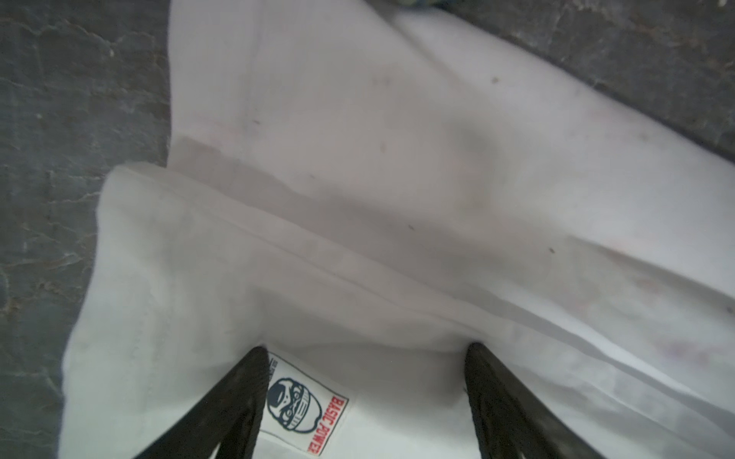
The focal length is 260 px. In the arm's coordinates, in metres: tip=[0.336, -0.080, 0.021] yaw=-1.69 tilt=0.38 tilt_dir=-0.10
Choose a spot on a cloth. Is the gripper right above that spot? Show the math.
Cloth: at (407, 198)
Where the gripper would land: (364, 350)
Gap right in the picture: about 0.016 m
Gap up in the picture: about 0.058 m
Picture right, in the arm's axes = (cos(yaw), sin(yaw)) = (cos(-1.69), sin(-1.69)) = (-0.119, -0.993)
Picture up, in the arm's axes = (-sin(yaw), cos(yaw)) = (0.993, -0.119)
Move = gap right * picture right + gap up * picture up = 0.016 * (-0.119, -0.993) + 0.058 * (0.993, -0.119) = (0.056, -0.023) m
Target = tip + move = (0.336, -0.080) + (0.056, -0.023) = (0.392, -0.103) m
Length of the move = sqrt(0.056^2 + (-0.023)^2) = 0.061 m
Lined up (within 0.02 m)? 0.061 >= 0.02, so no
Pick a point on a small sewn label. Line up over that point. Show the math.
Small sewn label: at (304, 408)
Where the gripper would land: (364, 350)
Gap right in the picture: about -0.025 m
Gap up in the picture: about -0.023 m
Picture right, in the arm's axes = (cos(yaw), sin(yaw)) = (cos(-1.69), sin(-1.69)) = (-0.119, -0.993)
Picture up, in the arm's axes = (-sin(yaw), cos(yaw)) = (0.993, -0.119)
Move = gap right * picture right + gap up * picture up = -0.025 * (-0.119, -0.993) + (-0.023) * (0.993, -0.119) = (-0.020, 0.028) m
Target = tip + move = (0.336, -0.080) + (-0.020, 0.028) = (0.316, -0.052) m
Length of the move = sqrt((-0.020)^2 + 0.028^2) = 0.034 m
Lined up to begin with (within 0.02 m)? 0.034 >= 0.02, so no
